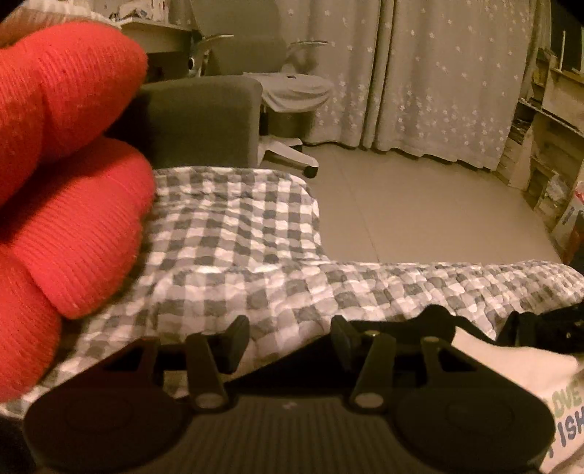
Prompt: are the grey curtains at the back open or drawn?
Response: The grey curtains are drawn across.

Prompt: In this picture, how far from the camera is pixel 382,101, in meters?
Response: 1.304 m

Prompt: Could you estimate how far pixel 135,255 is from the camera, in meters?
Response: 0.193 m

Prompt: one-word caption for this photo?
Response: Bedroom

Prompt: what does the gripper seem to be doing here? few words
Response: Handling fabric on a bed

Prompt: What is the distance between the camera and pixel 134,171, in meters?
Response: 0.215 m

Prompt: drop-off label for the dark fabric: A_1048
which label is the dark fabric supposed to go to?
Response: The dark fabric goes to A_1048.

